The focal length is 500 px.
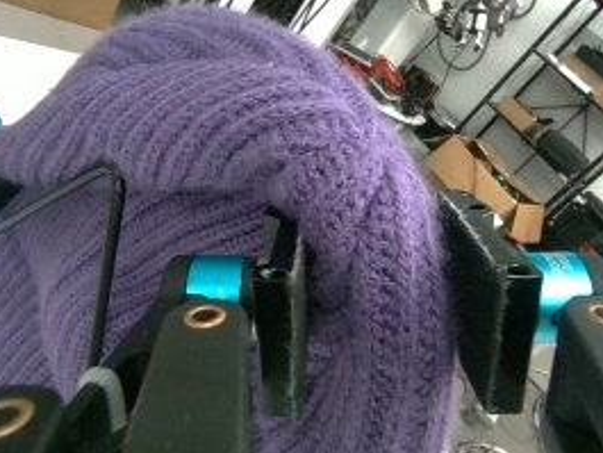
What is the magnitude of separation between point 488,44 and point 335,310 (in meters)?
3.354

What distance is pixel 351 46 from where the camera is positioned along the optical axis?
113.20 inches

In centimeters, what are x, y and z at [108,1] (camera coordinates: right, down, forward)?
(-67.8, -79.3, 174.6)

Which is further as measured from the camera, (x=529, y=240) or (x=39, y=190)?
(x=529, y=240)

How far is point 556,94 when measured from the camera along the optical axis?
2.935 metres

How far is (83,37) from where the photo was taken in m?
1.763

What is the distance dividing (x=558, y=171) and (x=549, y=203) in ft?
0.631

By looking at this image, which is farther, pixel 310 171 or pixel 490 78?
pixel 490 78

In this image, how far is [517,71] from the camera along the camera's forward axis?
2.998 metres

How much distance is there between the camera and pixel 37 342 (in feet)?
0.607

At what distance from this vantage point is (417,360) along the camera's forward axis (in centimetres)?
8.4

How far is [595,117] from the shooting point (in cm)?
280.1

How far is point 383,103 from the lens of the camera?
2.780 m

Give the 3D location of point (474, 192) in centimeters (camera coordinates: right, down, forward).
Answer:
(87.0, -17.2, 244.4)

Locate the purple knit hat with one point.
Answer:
[217, 117]

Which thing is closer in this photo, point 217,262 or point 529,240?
point 217,262

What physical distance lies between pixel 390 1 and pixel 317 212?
304.8cm

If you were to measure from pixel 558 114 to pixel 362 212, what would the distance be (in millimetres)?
3316

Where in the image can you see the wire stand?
(108, 242)
